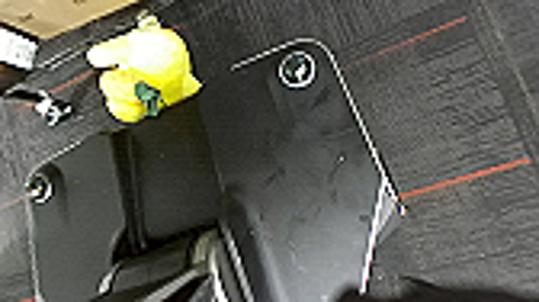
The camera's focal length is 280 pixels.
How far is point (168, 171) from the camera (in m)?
0.520
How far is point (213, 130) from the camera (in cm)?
46.6
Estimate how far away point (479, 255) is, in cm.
61.1
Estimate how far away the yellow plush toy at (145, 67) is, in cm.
59.9
